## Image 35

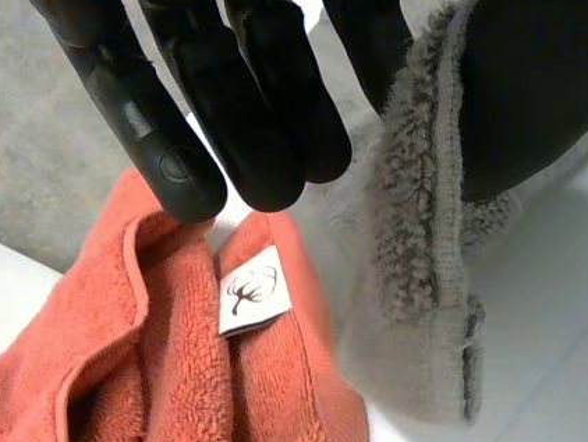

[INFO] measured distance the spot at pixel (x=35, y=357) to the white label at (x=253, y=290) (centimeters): 13.5
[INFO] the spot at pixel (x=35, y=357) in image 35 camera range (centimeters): 29.9
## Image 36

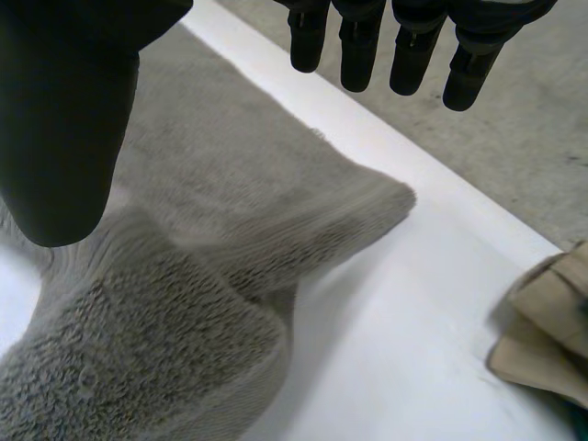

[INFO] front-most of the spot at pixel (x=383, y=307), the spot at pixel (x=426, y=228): spot at pixel (x=383, y=307)
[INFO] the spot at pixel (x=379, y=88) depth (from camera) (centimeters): 59.8
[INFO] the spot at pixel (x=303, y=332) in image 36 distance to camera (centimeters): 21.3
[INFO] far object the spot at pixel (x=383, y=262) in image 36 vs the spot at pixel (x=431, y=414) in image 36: spot at pixel (x=383, y=262) in image 36
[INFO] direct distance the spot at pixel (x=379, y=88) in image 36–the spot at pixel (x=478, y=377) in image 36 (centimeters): 48.2
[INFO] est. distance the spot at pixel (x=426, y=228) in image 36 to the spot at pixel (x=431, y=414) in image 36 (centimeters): 20.1
